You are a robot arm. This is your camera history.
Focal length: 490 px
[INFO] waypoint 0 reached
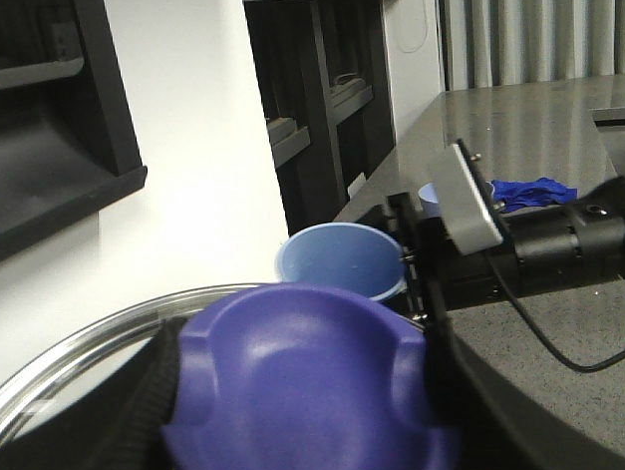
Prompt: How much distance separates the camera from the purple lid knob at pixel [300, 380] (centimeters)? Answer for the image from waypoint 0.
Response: ~10 cm

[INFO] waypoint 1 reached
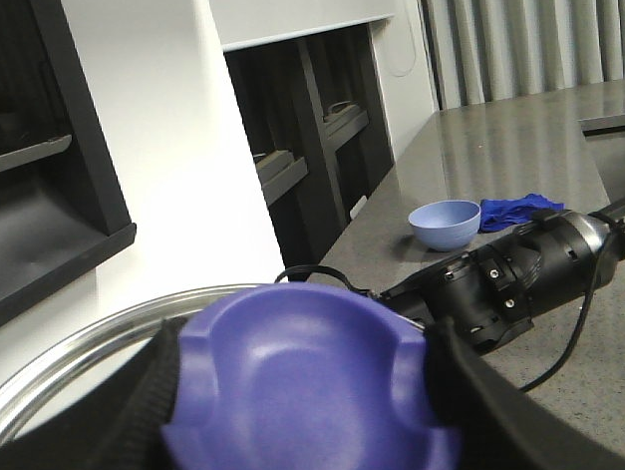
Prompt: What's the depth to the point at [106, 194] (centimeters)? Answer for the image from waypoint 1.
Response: ~49 cm

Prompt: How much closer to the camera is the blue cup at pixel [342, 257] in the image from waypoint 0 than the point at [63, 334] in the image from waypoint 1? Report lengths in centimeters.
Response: 16 cm

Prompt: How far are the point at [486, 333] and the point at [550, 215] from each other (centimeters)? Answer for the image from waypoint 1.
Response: ~9 cm

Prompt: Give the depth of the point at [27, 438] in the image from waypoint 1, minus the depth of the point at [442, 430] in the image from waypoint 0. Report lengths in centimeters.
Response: -2 cm

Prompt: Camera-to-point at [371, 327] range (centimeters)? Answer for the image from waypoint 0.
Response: ~11 cm

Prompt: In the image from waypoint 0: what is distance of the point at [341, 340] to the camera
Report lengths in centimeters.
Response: ~11 cm

